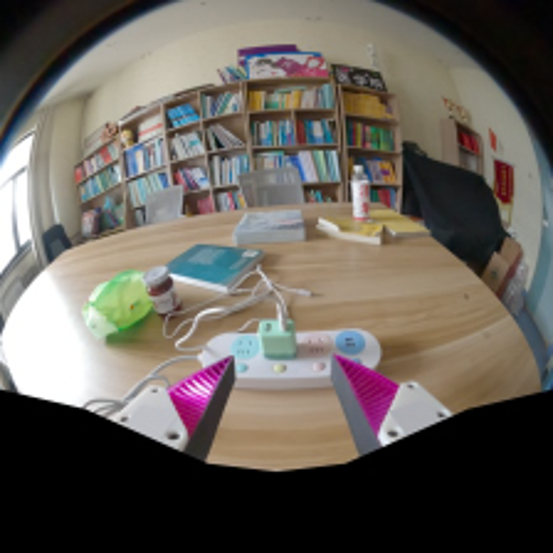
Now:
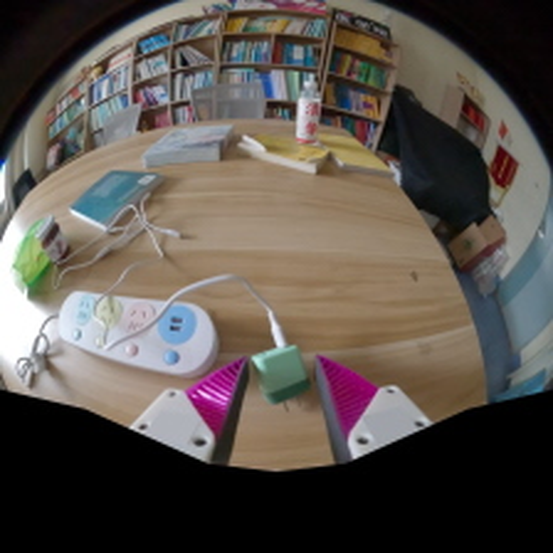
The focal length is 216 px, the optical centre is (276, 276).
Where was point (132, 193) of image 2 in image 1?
[243, 263]
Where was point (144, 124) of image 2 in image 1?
[187, 209]
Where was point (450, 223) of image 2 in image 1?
[476, 261]
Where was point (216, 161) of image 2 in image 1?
[301, 241]
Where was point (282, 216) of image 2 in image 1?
[375, 275]
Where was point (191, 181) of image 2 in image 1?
[291, 256]
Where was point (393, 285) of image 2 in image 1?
[456, 304]
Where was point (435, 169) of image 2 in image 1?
[453, 216]
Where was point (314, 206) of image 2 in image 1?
[391, 266]
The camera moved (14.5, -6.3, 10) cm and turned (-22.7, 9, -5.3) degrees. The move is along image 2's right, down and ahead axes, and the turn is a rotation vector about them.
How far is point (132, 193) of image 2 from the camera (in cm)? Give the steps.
Same point in image 1: (243, 263)
Lens distortion: too large to triangulate
Depth by eye: about 33.1 cm
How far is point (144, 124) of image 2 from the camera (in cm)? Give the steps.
Same point in image 1: (187, 209)
Lens distortion: too large to triangulate
Depth by eye: about 126.6 cm
